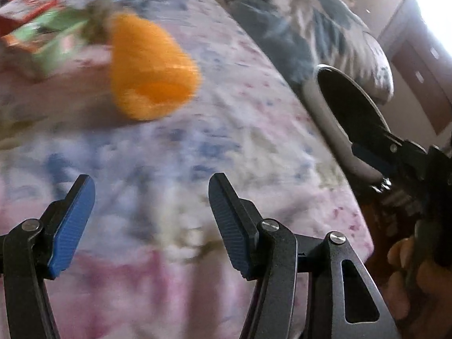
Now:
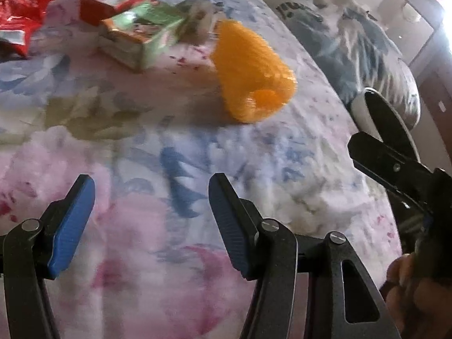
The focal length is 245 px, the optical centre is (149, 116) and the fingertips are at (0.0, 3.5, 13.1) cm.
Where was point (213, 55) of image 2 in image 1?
[114, 53]
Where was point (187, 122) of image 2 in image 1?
[79, 126]
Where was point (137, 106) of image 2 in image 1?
[32, 115]
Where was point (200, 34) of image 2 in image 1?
[108, 33]
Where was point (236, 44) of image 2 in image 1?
[122, 40]
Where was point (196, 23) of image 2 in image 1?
[102, 22]
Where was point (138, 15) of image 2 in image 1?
[42, 24]
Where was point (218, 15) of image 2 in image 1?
[120, 11]
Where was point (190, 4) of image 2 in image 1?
[95, 4]
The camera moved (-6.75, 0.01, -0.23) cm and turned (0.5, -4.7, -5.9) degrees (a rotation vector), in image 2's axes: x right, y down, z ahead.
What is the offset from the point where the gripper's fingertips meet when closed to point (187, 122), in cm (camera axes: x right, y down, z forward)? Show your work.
In image 1: (79, 126)
Lens distortion: small
Without the rotation = (79, 126) rotated by (-0.5, 4.7, 5.9) degrees = (99, 122)
Shift in x = 99 - 187 = -88 px
Pixels from centre = 99 - 149 = -50 px
Depth = (focal length * move right - pixels from centre * move ahead) / shift = (245 * (-6.75) - (-50) * (-0.23)) / (-88) = (-1653.75 - 11.5) / (-88) = -1665.25 / (-88) = 18.9 cm
Right of the camera = (x - centre x) * depth / focal length = (187 - 149) * 18.9 / 245 = 2.9 cm
Down from the camera = (y - centre y) * depth / focal length = (122 - 116) * 18.9 / 245 = 0.5 cm
Offset = (right, down, depth) - fingertips = (2.9, 0.5, 18.9) - (0.0, 3.5, 13.1) = (2.9, -3.0, 5.8) cm
Between the fingers? no
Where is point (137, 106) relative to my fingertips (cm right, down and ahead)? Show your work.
In image 1: (32, 115)
Lens distortion: too large to triangulate
Depth: about 18.6 cm
Right of the camera = (x - centre x) * depth / focal length = (137 - 149) * 18.6 / 245 = -0.9 cm
Down from the camera = (y - centre y) * depth / focal length = (106 - 116) * 18.6 / 245 = -0.8 cm
Offset = (right, down, depth) - fingertips = (-0.9, -0.8, 18.6) - (0.0, 3.5, 13.1) = (-0.9, -4.3, 5.5) cm
Between the fingers? no
